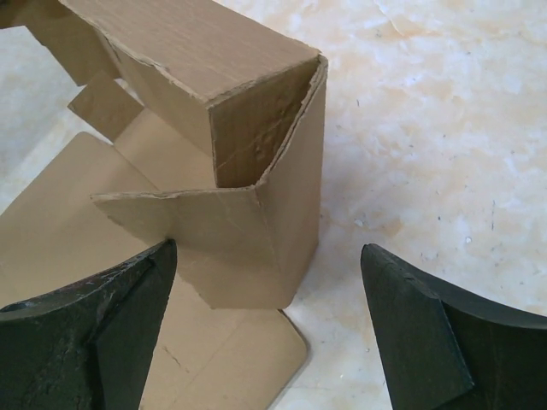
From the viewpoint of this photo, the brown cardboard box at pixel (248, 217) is 130 mm away.
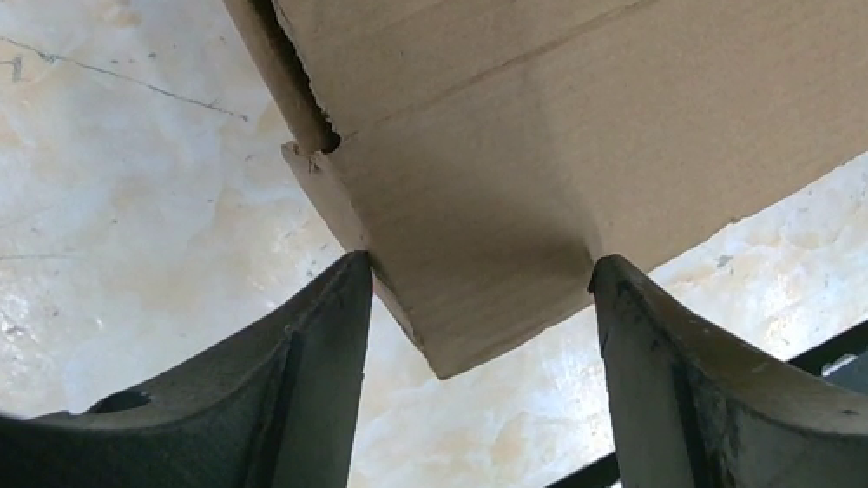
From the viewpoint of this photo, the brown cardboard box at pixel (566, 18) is 139 mm away.
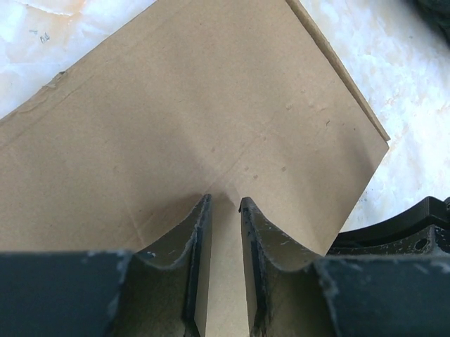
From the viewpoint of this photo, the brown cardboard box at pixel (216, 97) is 162 mm away.
